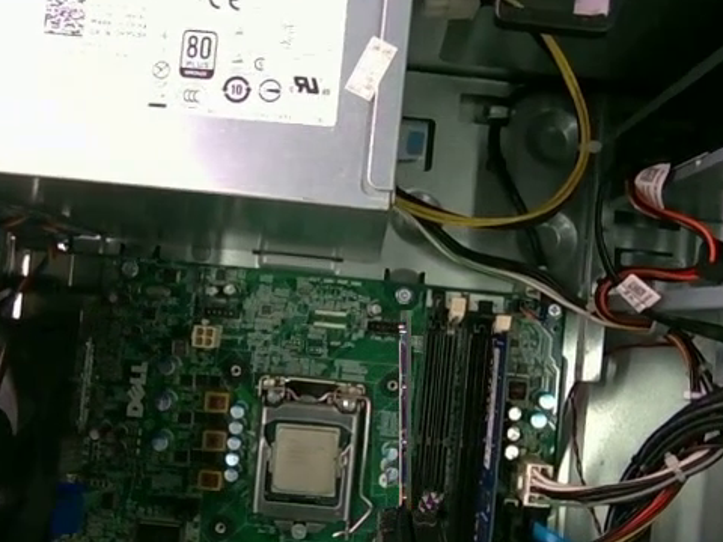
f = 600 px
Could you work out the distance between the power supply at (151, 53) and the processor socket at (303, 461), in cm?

roughly 19.1 centimetres

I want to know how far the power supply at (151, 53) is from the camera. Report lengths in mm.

I'd say 150 millimetres.

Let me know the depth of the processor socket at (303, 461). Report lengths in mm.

Somewhere near 274 millimetres.

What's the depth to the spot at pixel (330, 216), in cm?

I'd estimate 16.4 centimetres.

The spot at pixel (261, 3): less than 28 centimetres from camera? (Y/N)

Y

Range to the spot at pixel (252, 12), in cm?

About 15.0 centimetres.

